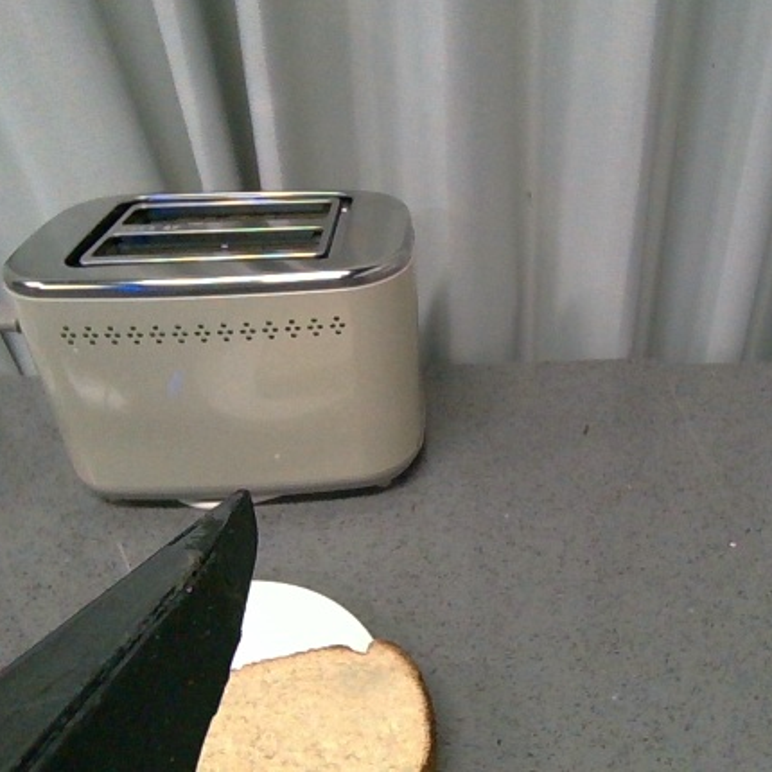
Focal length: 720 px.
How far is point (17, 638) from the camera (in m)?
0.418
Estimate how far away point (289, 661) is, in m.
0.380
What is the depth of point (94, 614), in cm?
7.2
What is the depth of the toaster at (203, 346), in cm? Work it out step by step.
Actual size ~ 23.7 cm
Edge pixels: (33, 355), (416, 335)
Size in pixels = sqrt((416 - 33)**2 + (355 - 335)**2) = 384 px
Distance = focal length * actual size / size in pixels = 720 * 23.7 / 384 = 44.4 cm
